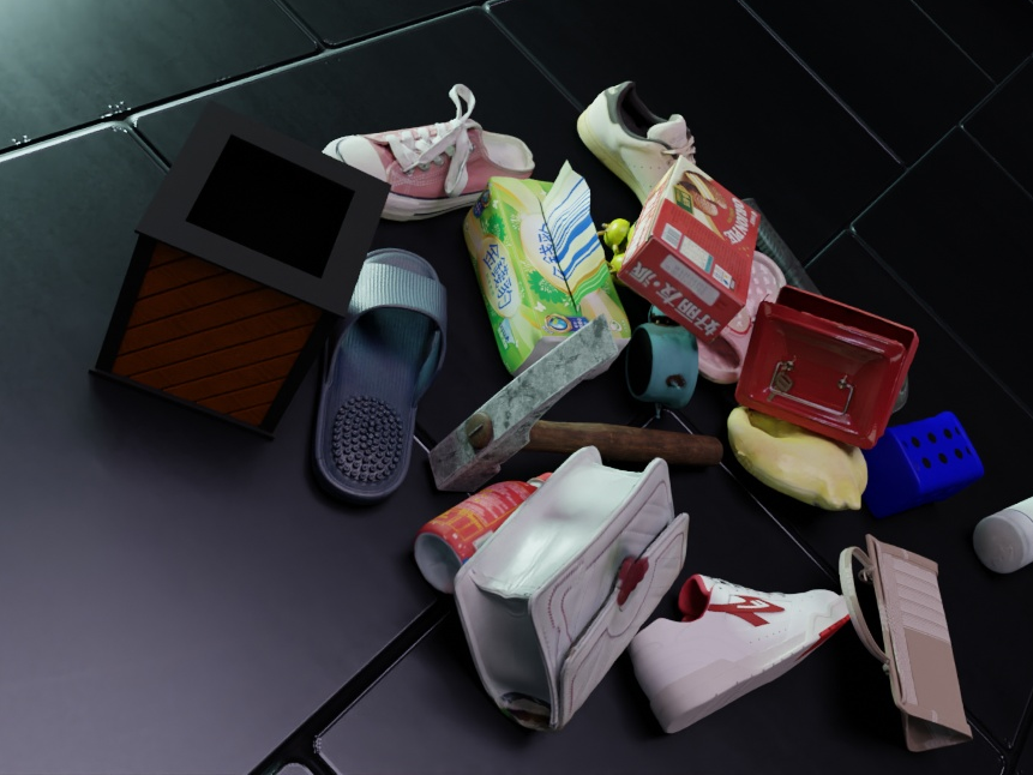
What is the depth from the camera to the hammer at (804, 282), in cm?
132.5
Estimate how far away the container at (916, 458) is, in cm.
120.6
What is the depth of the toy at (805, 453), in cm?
112.9
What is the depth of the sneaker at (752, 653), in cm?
96.0
